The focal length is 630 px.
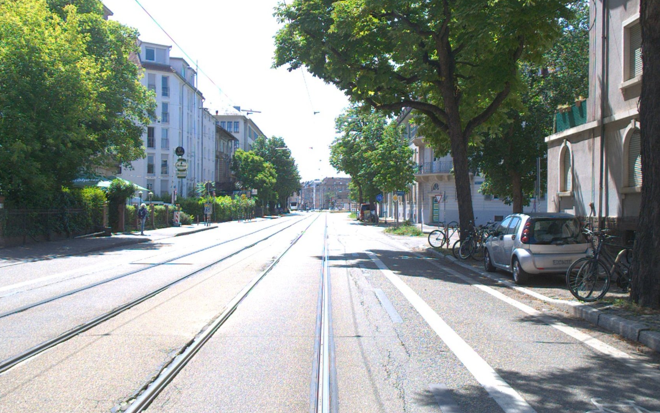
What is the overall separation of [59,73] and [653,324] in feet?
71.0

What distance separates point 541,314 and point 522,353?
9.15ft

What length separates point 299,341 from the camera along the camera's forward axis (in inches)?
276

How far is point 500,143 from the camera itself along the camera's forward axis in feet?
117

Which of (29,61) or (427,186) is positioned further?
(427,186)

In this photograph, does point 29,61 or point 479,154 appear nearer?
point 29,61

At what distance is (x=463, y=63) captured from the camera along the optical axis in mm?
22896

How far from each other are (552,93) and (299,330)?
29.2 metres

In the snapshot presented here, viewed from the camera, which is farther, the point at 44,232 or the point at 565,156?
the point at 44,232

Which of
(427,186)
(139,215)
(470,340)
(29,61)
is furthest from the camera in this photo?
(427,186)

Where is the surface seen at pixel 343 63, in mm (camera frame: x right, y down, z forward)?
(478, -4754, 22047)

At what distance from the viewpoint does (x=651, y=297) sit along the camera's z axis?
8974mm

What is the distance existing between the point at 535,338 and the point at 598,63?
52.8 ft

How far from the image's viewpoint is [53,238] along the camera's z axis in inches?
969

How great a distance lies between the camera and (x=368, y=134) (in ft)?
207

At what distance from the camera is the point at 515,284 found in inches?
509

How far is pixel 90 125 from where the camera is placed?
26.7m

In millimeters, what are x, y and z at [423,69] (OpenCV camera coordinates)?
(3139, -4385, 21119)

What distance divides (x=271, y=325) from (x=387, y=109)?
55.3 feet

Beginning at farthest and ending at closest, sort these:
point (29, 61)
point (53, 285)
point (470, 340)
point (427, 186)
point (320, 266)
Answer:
point (427, 186), point (29, 61), point (320, 266), point (53, 285), point (470, 340)

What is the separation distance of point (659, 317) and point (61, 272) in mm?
11925

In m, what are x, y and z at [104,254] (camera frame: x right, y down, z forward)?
(-6.93, 1.39, 19.49)

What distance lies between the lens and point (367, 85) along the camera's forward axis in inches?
896
